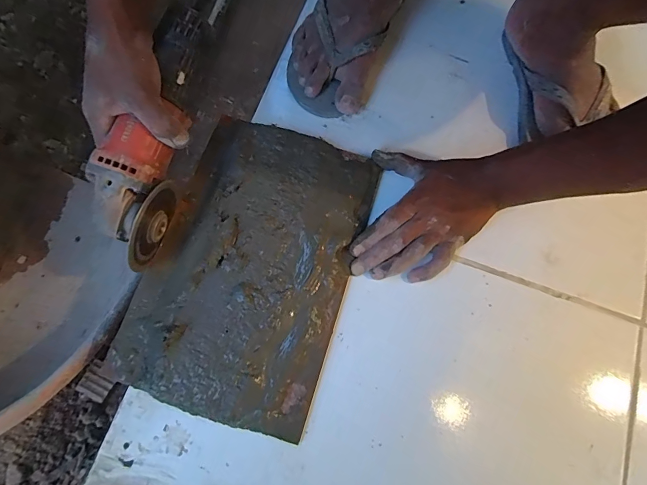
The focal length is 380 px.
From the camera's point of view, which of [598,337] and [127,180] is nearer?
[127,180]

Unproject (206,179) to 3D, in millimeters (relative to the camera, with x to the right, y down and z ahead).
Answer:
(-137, -73, 433)

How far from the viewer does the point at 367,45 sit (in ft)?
1.481

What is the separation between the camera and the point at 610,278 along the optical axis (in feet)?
1.468

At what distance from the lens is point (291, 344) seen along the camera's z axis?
1.245ft

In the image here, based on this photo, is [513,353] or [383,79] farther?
[383,79]

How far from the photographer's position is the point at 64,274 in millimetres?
534

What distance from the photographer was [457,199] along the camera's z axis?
15.79 inches

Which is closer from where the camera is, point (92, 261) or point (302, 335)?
point (302, 335)

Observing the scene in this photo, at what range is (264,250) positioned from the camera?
397 millimetres

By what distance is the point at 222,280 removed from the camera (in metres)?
0.385

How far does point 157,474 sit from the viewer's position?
35.9cm

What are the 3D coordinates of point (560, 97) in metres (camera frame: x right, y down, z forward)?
(0.272, -0.167, 0.446)

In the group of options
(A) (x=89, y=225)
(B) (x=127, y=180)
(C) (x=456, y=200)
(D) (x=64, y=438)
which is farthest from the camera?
(A) (x=89, y=225)

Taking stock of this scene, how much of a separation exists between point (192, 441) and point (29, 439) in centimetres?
28.6

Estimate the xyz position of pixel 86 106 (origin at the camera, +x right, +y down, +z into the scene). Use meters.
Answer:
(-0.227, -0.131, 0.352)

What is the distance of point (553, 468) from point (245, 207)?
415 mm

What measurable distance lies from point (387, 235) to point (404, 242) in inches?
0.77

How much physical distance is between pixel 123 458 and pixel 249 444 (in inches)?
4.83

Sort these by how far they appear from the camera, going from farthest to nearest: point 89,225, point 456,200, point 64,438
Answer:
point 89,225 → point 64,438 → point 456,200

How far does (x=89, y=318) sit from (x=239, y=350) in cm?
26.6

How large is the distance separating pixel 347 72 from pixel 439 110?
0.417ft

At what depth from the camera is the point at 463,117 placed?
483 mm
